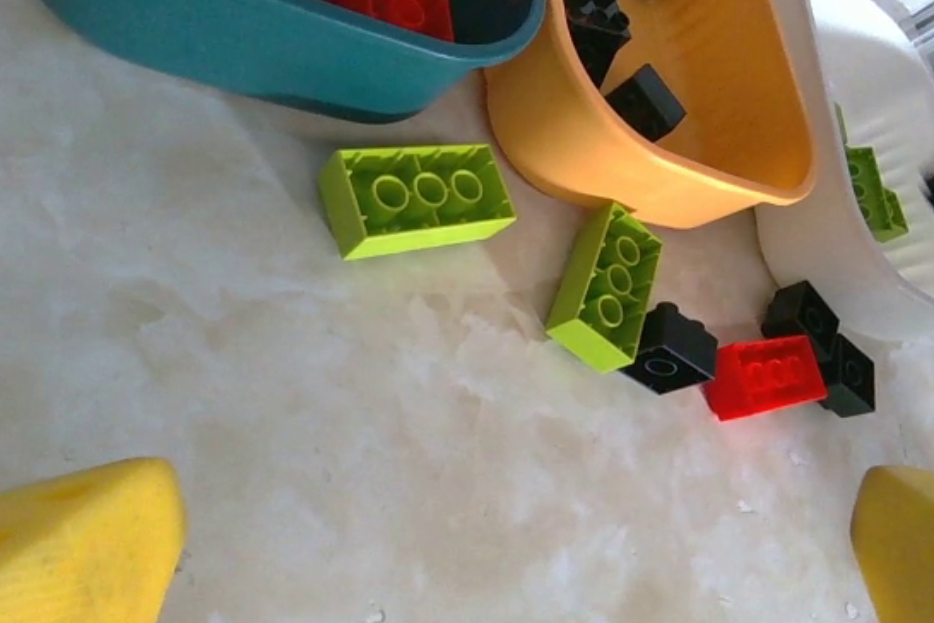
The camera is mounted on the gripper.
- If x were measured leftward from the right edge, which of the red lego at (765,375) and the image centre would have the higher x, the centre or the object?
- the centre
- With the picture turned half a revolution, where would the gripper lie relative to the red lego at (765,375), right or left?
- right
